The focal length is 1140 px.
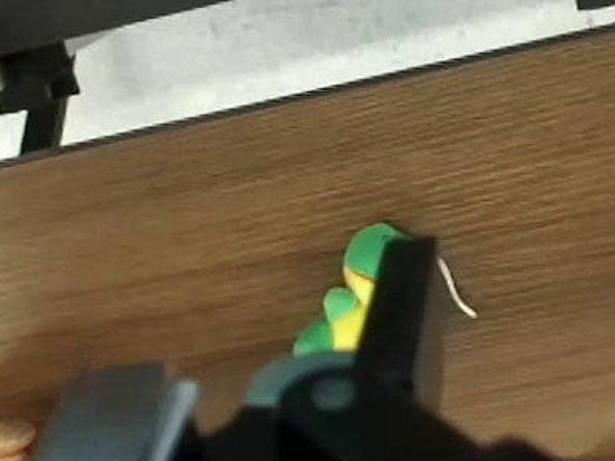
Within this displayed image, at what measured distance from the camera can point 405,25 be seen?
3.673ft

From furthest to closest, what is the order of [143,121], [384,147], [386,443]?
1. [143,121]
2. [384,147]
3. [386,443]

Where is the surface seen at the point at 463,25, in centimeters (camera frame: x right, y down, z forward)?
(15.1, -20.2, 110.7)

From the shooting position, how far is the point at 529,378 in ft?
1.69

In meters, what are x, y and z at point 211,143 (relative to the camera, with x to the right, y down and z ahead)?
(-0.040, -0.038, 0.508)

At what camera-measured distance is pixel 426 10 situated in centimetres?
111.0

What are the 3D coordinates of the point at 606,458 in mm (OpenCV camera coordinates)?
(138, 108, 522)

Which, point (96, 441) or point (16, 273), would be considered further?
point (16, 273)

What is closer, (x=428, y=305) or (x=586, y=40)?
(x=428, y=305)

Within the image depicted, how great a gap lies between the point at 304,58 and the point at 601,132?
715 millimetres

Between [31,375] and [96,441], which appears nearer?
[96,441]

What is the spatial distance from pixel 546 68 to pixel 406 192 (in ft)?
0.27

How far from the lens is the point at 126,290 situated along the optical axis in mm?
542

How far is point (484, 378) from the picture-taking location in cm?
52.0

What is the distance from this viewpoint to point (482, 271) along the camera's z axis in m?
0.50

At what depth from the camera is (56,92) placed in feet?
1.86

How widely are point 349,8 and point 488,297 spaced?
0.67 meters

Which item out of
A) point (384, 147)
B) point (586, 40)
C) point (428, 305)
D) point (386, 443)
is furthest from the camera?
point (384, 147)

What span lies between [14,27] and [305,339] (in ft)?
0.56

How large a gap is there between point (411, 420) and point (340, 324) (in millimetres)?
371

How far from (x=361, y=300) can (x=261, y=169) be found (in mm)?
76

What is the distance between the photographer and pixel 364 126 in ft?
1.60

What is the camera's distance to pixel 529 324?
19.86 inches
